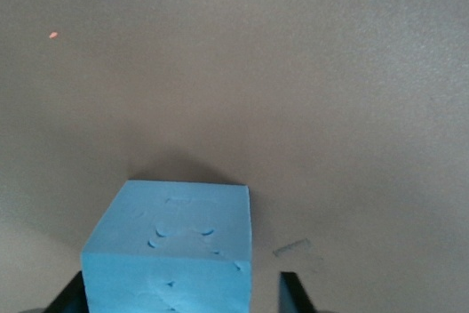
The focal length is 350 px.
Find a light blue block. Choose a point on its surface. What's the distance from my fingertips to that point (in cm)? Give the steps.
Where the fingertips would meet: pixel (187, 294), depth ≈ 16.4 cm
Light blue block: pixel (167, 252), depth ≈ 12.0 cm
Ahead = object depth − fingertip depth = 12.0 − 16.4 = -4.4 cm
Right of the fingertips ≈ -0.4 cm
Down from the fingertips ≈ -3.1 cm
Total distance = √(ahead² + right² + down²) = √((-4.4)² + (-0.4)² + (-3.1)²) = 5.4 cm
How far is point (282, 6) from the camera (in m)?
0.138
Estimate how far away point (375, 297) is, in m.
0.188
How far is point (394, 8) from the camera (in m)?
0.135
